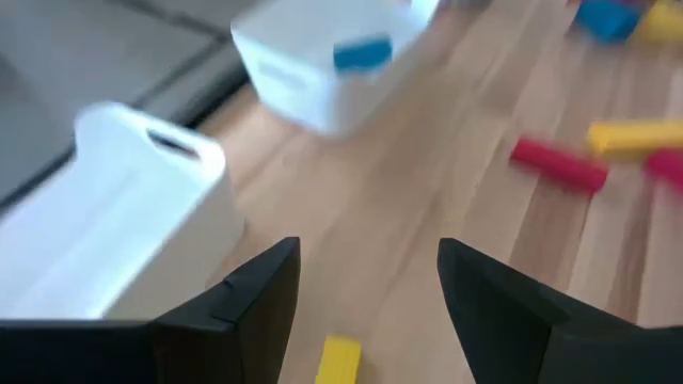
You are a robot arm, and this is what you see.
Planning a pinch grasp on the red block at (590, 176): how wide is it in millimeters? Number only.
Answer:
25
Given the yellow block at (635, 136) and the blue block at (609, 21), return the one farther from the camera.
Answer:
blue block
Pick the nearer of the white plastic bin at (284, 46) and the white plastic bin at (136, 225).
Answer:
white plastic bin at (136, 225)
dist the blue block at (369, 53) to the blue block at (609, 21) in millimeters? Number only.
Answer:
291
